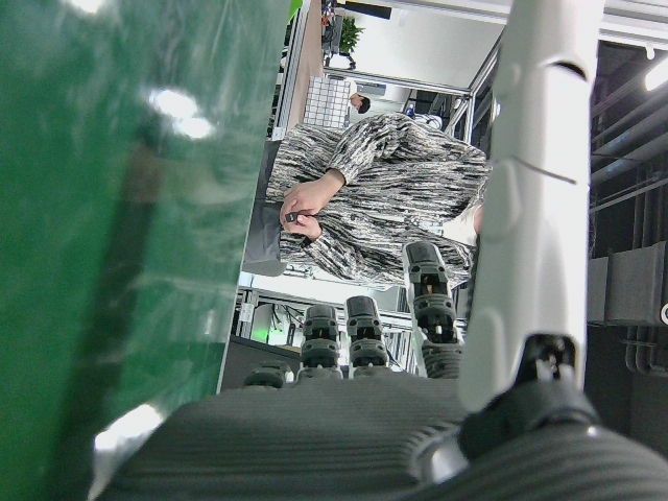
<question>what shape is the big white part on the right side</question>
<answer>long and segmented, like a finger</answer>
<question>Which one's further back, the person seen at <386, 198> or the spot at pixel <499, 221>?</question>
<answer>The person seen at <386, 198></answer>
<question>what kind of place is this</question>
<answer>It looks like an indoor workshop or lab with metal frames and exposed ceiling pipes.</answer>
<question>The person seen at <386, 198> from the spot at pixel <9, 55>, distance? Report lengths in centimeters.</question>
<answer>Roughly 129.2 cm</answer>
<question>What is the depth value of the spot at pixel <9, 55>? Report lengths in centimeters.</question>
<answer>Roughly 10.4 cm</answer>
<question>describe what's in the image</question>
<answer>A sideways view past a robot hand's fingers, showing a person in a black and white patterned sweater holding a small dark object, with a shiny green surface on the left.</answer>
